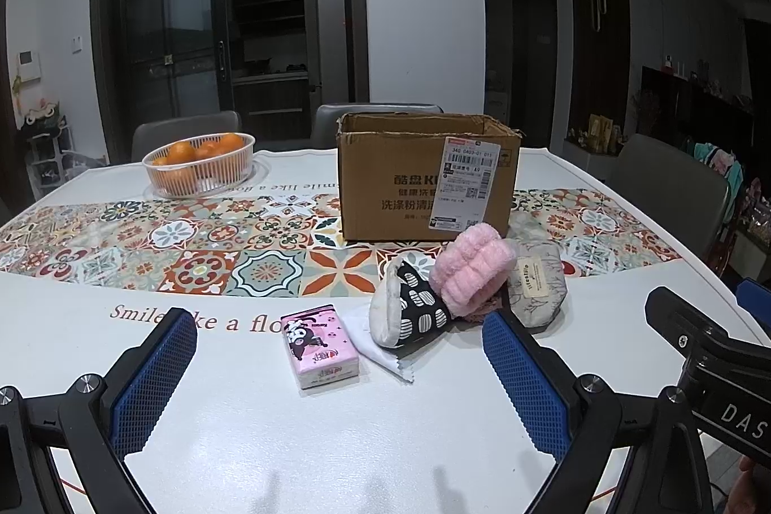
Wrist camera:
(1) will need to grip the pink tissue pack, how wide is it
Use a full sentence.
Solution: The width of the pink tissue pack is 51 millimetres.
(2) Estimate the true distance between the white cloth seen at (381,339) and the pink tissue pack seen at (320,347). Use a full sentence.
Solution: A string stretched from the white cloth to the pink tissue pack would measure 53 millimetres.
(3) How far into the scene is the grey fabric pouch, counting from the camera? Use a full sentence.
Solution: In camera coordinates, the grey fabric pouch has a depth of 305 millimetres.
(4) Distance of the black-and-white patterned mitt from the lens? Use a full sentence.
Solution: The estimated depth of the black-and-white patterned mitt from the camera is 283 millimetres.
